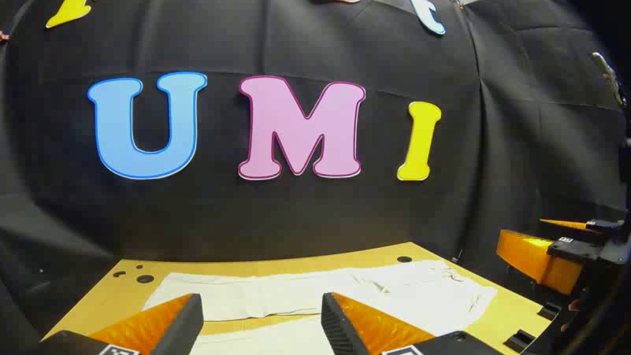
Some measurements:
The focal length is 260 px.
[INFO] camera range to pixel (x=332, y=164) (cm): 69
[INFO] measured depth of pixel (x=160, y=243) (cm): 61
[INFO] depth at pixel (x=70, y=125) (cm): 41
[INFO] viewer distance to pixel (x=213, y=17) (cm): 49
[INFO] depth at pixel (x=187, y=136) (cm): 54
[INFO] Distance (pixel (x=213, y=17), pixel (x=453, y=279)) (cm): 107
